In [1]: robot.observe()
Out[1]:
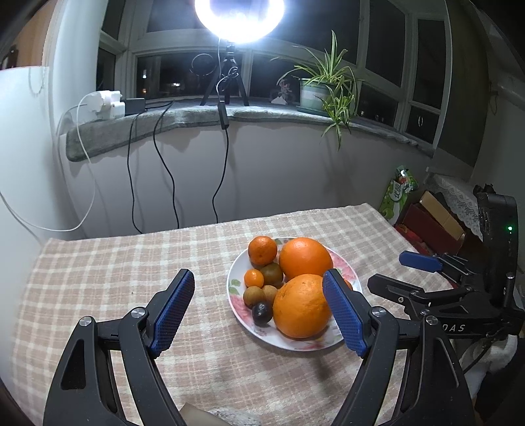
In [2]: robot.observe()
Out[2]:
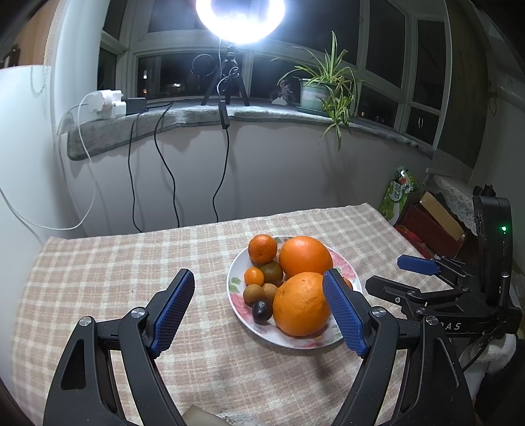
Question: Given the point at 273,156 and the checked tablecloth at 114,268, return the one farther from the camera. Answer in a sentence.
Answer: The point at 273,156 is more distant.

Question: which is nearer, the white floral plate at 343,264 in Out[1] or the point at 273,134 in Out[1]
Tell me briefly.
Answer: the white floral plate at 343,264 in Out[1]

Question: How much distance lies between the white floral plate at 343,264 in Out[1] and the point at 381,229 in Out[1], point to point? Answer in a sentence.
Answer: I get 218 mm.

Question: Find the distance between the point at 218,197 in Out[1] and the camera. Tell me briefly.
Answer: Maybe 555 mm.

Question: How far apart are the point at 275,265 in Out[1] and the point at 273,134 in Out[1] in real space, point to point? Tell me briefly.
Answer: 364 mm

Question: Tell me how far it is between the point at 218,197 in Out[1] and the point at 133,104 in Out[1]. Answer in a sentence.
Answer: It's about 348 mm.

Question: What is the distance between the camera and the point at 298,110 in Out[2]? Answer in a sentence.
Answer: I'd estimate 574 mm.

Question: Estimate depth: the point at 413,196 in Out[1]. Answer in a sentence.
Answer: I'd say 685 mm.

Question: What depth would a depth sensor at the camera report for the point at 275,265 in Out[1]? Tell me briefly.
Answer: Depth: 263 mm.

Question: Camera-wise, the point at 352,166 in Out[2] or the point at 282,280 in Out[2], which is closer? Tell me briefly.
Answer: The point at 282,280 in Out[2].

